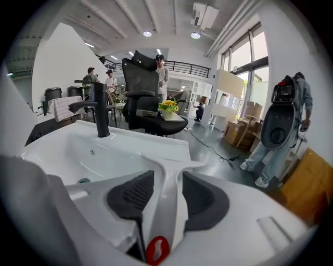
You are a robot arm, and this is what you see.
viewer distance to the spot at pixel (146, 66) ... 735 mm
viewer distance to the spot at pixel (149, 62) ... 719 mm
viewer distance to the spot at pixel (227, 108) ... 2110 mm
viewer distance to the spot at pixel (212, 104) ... 2172 mm
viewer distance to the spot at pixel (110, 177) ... 136 mm
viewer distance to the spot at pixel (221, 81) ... 1833 mm
